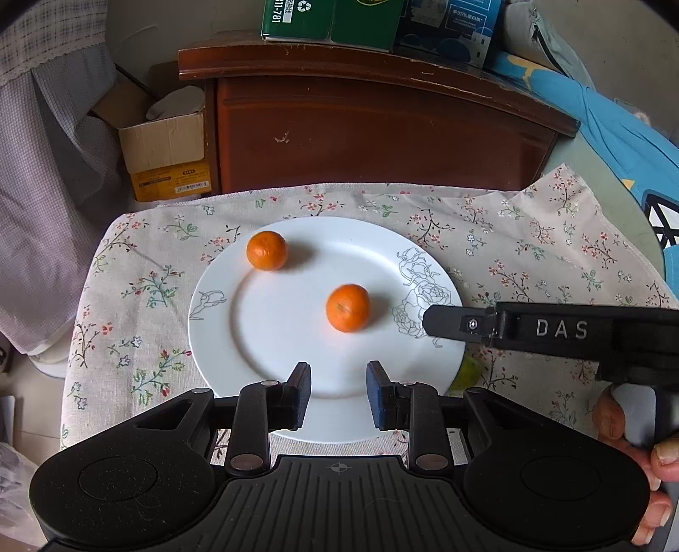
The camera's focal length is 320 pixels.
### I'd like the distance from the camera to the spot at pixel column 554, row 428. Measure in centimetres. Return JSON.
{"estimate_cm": 6.4}

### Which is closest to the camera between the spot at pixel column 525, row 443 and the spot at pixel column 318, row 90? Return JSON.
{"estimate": "spot at pixel column 525, row 443"}

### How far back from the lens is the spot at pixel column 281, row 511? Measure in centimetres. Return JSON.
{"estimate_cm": 4.6}

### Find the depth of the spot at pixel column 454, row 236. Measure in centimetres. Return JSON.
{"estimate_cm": 33.0}

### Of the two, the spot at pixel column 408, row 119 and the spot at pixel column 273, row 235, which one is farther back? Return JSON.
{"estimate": "spot at pixel column 408, row 119"}

